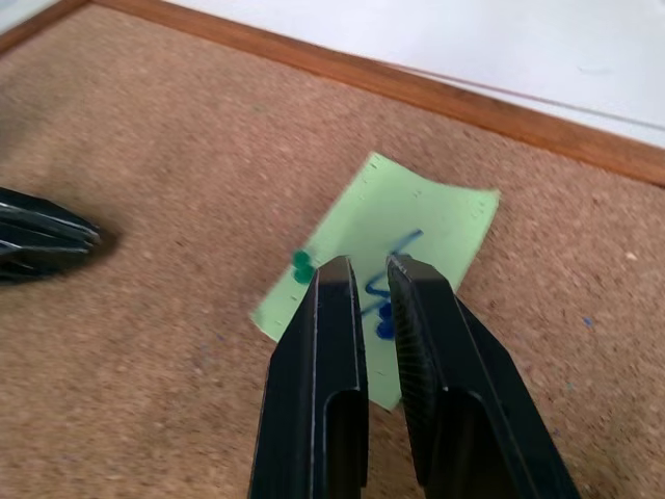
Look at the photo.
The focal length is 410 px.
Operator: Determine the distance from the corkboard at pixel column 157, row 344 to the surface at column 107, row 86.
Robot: 15.2 cm
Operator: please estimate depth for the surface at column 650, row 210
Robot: 14.3 cm
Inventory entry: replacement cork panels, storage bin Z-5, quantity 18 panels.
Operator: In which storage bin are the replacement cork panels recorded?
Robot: The replacement cork panels are recorded in storage bin Z-5.
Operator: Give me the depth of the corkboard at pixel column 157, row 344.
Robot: 13.0 cm
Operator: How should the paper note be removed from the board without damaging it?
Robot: Whatever is pinning the note should be pulled straight out first, so that the paper does not tear.
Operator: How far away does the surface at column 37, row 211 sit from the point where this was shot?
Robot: 13.5 cm
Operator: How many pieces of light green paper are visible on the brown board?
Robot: One piece.
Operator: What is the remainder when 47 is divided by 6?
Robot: The remainder is 5.
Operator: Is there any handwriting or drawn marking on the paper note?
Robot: Yes, there is a drawn marking on the note.
